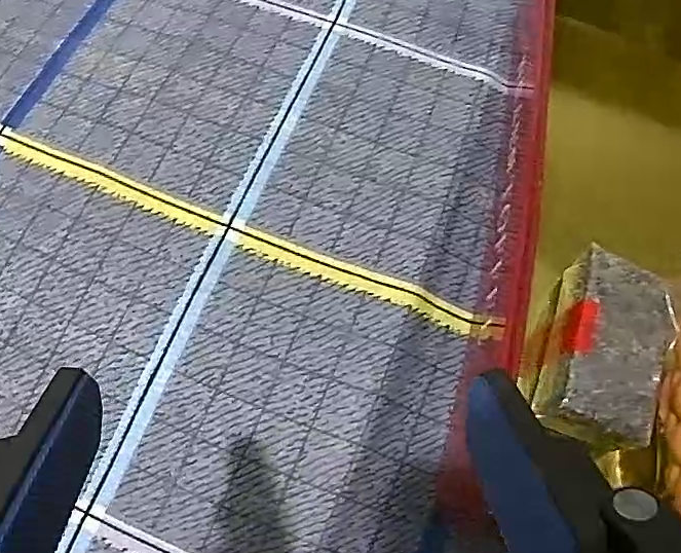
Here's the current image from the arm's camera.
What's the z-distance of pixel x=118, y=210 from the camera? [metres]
0.220 metres
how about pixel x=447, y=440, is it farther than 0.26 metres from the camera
nope
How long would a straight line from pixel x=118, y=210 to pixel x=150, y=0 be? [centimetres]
11.0 centimetres
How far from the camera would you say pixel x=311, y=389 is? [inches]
8.0 inches
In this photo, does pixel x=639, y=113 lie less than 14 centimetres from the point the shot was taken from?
nope
